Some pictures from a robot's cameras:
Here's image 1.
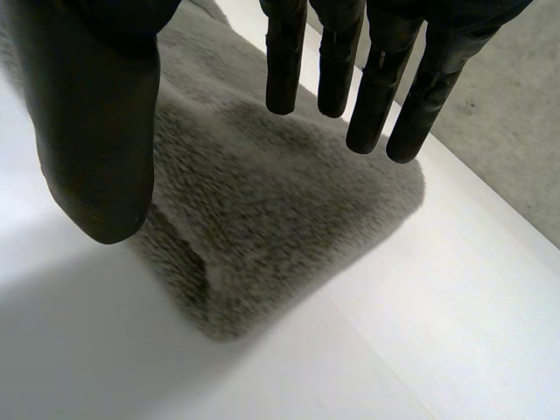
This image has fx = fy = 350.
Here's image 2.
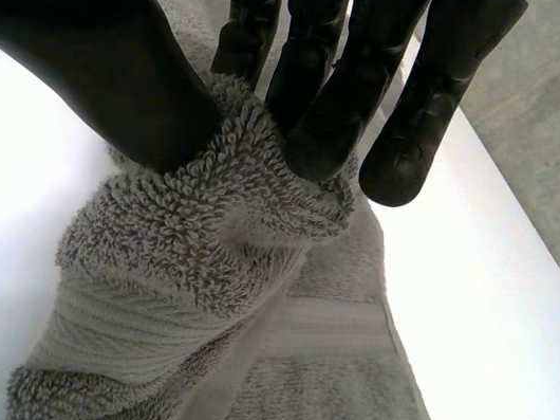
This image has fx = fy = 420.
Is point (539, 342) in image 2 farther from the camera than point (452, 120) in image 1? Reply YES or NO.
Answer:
NO
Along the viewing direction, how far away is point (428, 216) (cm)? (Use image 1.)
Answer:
38.6 centimeters
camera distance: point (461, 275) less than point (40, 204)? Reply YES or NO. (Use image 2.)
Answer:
NO
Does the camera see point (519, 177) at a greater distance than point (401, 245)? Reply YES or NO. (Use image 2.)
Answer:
YES
